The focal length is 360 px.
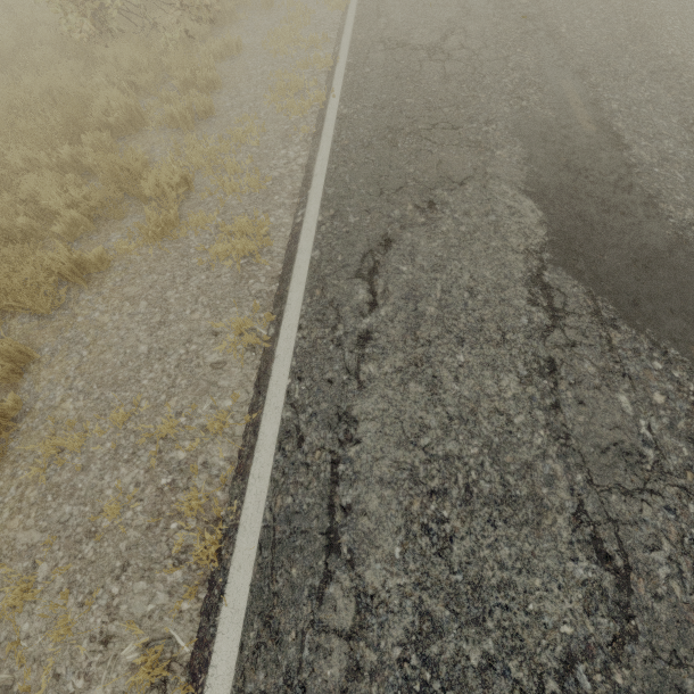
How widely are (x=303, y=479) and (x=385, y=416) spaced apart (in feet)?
2.65

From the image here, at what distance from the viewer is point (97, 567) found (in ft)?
8.78

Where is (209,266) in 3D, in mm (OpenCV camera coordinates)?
(-1608, -939, 4281)

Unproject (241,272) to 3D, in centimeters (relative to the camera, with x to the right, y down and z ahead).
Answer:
(-121, -85, 419)

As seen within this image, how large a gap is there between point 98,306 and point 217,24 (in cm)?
812

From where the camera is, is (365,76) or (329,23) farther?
(329,23)

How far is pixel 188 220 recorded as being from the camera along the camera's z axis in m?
4.74

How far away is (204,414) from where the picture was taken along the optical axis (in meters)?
3.26

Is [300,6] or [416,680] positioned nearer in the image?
[416,680]

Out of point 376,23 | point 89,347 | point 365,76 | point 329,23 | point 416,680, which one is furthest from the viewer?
point 329,23

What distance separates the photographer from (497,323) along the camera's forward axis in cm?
338

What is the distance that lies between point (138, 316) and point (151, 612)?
2.73m

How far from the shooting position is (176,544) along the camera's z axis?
2633 mm

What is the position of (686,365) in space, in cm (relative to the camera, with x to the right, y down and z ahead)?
(285, 16, 305)

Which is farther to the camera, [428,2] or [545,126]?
[428,2]

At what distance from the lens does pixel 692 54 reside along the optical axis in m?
6.22

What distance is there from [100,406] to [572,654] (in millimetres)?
4009

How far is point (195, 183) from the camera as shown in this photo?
5162mm

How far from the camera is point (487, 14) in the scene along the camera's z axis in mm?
7380

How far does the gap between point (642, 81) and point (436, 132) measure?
3.55 metres

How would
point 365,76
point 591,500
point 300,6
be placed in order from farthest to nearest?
point 300,6
point 365,76
point 591,500

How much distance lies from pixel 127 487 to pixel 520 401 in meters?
3.28

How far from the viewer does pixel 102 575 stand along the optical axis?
2647 millimetres
